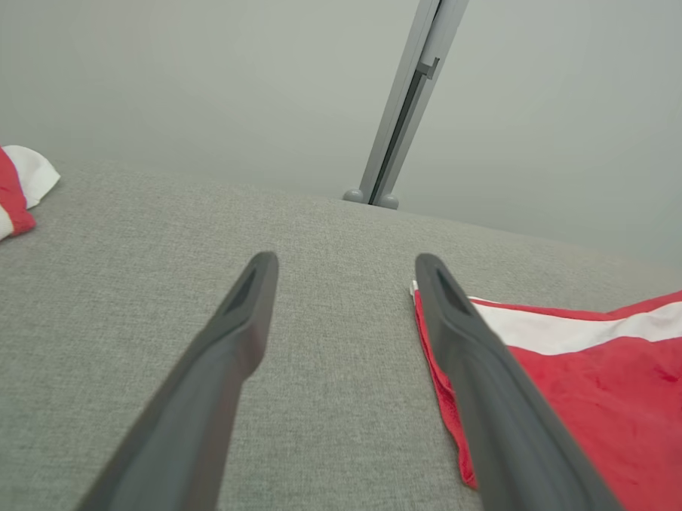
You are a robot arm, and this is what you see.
- what is distance of the shorts at (x=632, y=400) to the camera
- Roughly 24.4 cm.
- So how much further back is the surface at (x=333, y=295) than the surface at (x=412, y=461), then?
- Around 8.1 cm, I think.
- Where along the depth axis is the surface at (x=70, y=50), counting from the camera?
- About 51.7 cm.
- Need to know the nearer one: the surface at (x=21, y=395) or the surface at (x=204, y=366).
- The nearer one is the surface at (x=204, y=366).
- What depth does the camera see the surface at (x=223, y=349) at?
- Close to 7.5 cm.
- The shorts at (x=632, y=400) to the surface at (x=21, y=395), how far?
- It's about 35.7 cm.
- Estimate how far from the lens the surface at (x=526, y=420) is.
- 6.0 cm.
